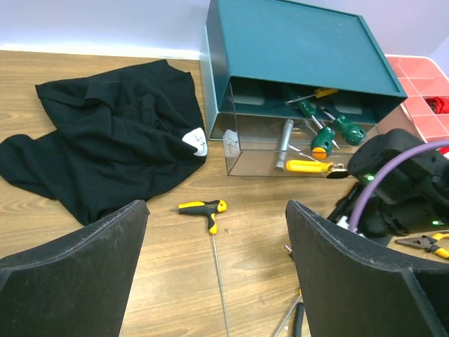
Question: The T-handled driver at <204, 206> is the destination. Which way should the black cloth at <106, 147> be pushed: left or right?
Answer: Right.

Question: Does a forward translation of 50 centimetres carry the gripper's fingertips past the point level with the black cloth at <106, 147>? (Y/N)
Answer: Y.

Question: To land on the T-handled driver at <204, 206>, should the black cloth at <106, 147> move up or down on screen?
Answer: Down.

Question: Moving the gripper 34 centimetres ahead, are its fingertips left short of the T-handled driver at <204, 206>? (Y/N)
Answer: N.

